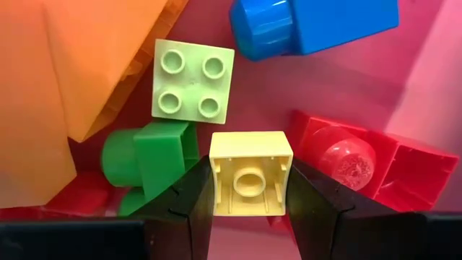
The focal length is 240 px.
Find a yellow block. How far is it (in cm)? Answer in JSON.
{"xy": [250, 155], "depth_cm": 9.1}
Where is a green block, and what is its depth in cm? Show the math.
Position in the image: (193, 66)
Edges: (153, 77), (229, 86)
Apparent size = √((229 − 153)² + (86 − 77)²) = 77 px
Actual size ≈ 3.1 cm
Depth = focal length × actual size / apparent size = 240 × 3.1 / 77 = 9.7 cm
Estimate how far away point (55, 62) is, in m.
0.078
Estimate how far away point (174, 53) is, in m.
0.094
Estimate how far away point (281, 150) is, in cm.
9.3
